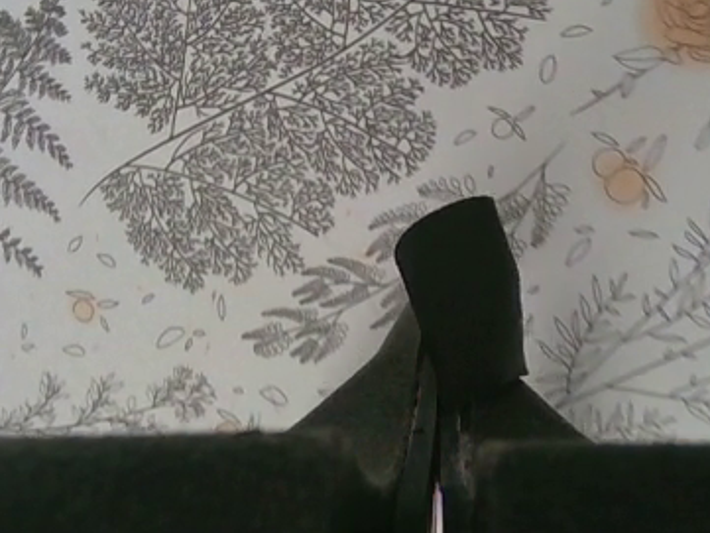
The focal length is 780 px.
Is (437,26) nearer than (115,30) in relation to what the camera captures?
Yes

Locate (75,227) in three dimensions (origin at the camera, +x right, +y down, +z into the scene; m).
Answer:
(-0.088, -0.013, 0.259)

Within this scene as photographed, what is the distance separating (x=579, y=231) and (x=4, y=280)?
0.619 ft

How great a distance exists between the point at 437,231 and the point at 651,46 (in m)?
0.124

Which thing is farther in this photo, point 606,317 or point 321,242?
point 321,242

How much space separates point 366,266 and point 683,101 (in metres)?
0.100

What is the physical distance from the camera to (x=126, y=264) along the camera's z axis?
0.839 feet

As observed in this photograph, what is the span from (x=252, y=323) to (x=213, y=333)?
0.046ft

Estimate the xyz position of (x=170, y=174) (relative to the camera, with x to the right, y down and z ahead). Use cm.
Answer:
(-5.6, -2.9, 24.5)

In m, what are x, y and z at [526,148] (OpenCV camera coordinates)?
(0.047, -0.032, 0.207)

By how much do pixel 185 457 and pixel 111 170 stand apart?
9.04 inches

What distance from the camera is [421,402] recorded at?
94 millimetres

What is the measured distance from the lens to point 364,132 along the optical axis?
22.2 centimetres

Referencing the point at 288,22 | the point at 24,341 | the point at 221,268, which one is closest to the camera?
the point at 288,22

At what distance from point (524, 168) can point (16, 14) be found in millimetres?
168

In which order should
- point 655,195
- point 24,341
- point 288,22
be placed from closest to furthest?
1. point 655,195
2. point 288,22
3. point 24,341

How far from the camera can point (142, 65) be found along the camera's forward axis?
0.242 metres

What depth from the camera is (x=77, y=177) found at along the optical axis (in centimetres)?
25.6

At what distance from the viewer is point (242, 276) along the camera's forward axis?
243 millimetres

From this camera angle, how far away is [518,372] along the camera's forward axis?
104 millimetres

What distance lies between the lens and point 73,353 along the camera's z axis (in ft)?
0.879

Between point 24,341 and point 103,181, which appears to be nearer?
point 103,181

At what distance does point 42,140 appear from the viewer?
0.847 ft
